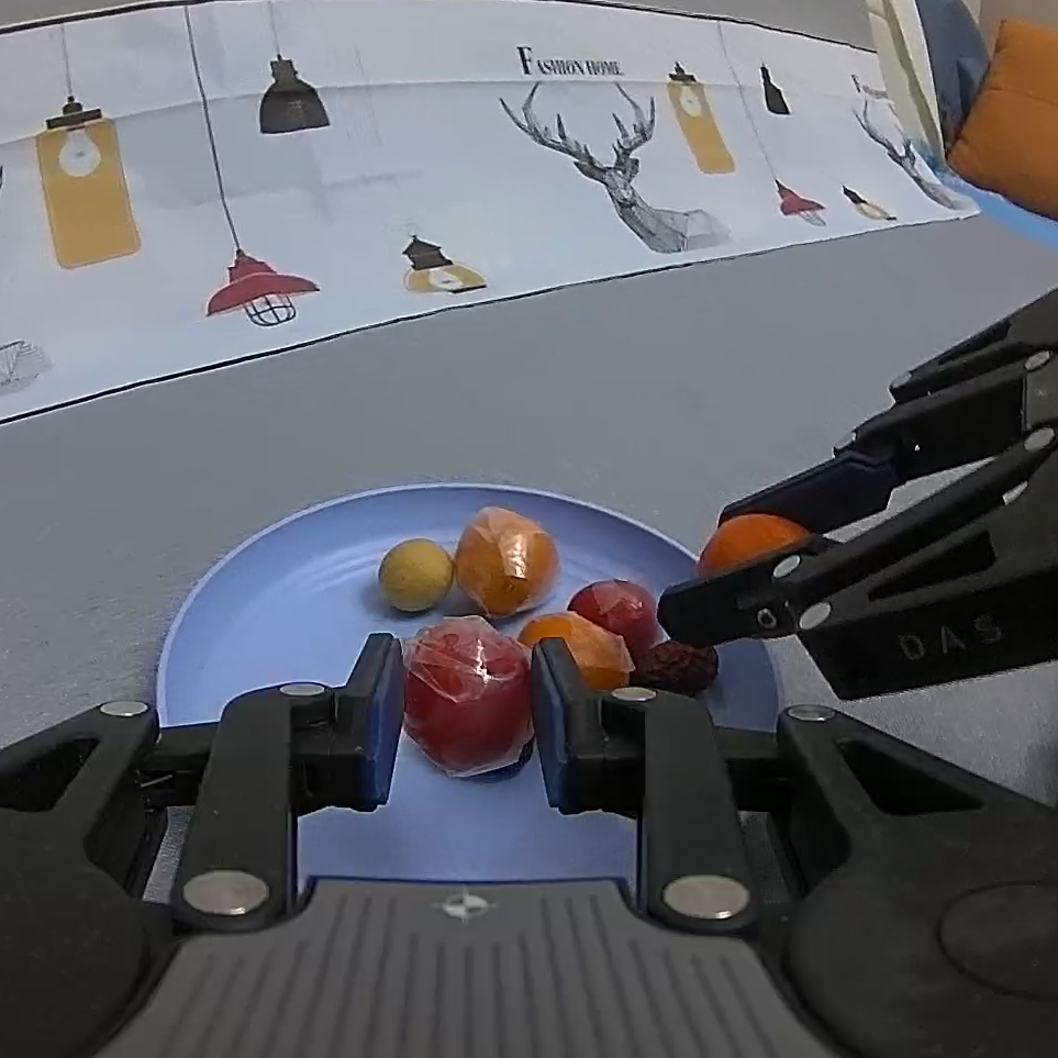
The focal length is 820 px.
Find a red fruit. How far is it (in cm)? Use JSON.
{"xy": [620, 608], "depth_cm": 27.0}
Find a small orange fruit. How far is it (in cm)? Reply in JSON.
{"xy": [743, 538], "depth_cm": 20.5}
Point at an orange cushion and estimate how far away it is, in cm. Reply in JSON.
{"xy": [1054, 136], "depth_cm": 107.5}
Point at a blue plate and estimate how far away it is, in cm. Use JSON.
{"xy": [290, 603], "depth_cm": 29.0}
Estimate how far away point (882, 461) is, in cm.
19.9
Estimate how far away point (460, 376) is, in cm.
47.5
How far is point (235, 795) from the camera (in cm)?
7.7
